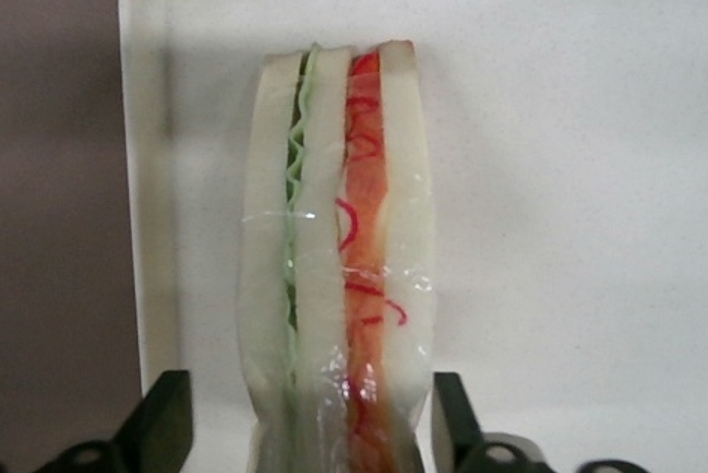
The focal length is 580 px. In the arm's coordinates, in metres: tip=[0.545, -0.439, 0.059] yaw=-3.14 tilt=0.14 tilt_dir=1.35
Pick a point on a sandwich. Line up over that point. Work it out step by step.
Sandwich: at (338, 317)
Spot straight below the gripper: (314, 392)
Error right in the picture ≈ 0.008 m
Error up in the picture ≈ 0.029 m
Picture right, in the arm's axes = (cos(yaw), sin(yaw)) = (cos(-3.14), sin(-3.14)) = (-1.000, -0.002)
Picture up, in the arm's axes = (-sin(yaw), cos(yaw)) = (0.002, -1.000)
Move = error right × picture right + error up × picture up = 0.008 × (-1.000, -0.002) + 0.029 × (0.002, -1.000) = (-0.008, -0.029) m
Goal = tip + move = (0.545, -0.439) + (-0.008, -0.029) = (0.537, -0.468) m
Length of the move = √((-0.008)² + (-0.029)²) = 0.030 m
Lined up already (within 0.02 m)? 0.030 ≥ 0.02, so no
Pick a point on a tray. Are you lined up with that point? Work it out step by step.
Tray: at (624, 138)
Spot straight below the gripper: (314, 392)
Error right in the picture ≈ 0.102 m
Error up in the picture ≈ 0.061 m
Picture right, in the arm's axes = (cos(yaw), sin(yaw)) = (cos(-3.14), sin(-3.14)) = (-1.000, -0.002)
Picture up, in the arm's axes = (-sin(yaw), cos(yaw)) = (0.002, -1.000)
Move = error right × picture right + error up × picture up = 0.102 × (-1.000, -0.002) + 0.061 × (0.002, -1.000) = (-0.102, -0.061) m
Goal = tip + move = (0.545, -0.439) + (-0.102, -0.061) = (0.443, -0.500) m
Length of the move = √((-0.102)² + (-0.061)²) = 0.119 m
Lined up (within 0.02 m)? 0.119 ≥ 0.02, so no
